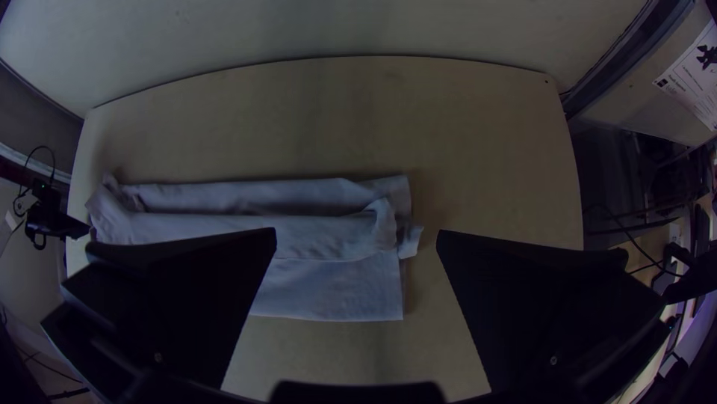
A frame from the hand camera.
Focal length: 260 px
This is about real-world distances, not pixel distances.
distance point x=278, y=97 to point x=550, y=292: 38.9 centimetres
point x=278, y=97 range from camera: 36.6 centimetres
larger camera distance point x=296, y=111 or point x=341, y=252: point x=296, y=111
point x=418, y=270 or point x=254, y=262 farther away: point x=418, y=270
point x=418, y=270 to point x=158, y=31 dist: 55.1 centimetres
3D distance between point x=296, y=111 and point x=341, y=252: 20.5 centimetres
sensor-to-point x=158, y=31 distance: 29.1 centimetres
